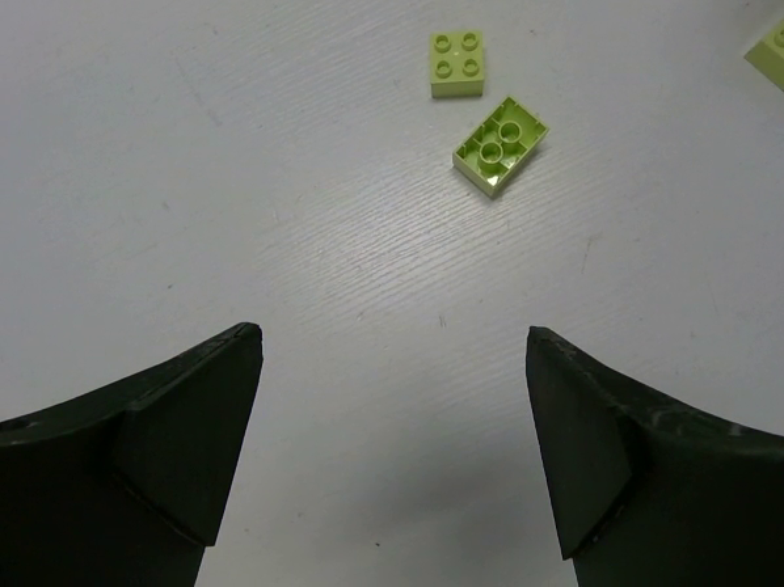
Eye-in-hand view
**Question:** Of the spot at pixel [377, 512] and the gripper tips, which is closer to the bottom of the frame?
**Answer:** the spot at pixel [377, 512]

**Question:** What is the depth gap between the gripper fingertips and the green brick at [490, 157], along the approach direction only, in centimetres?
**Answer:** 16.6

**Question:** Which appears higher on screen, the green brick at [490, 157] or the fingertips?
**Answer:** the green brick at [490, 157]

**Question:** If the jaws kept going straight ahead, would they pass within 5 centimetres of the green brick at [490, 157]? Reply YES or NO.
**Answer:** NO

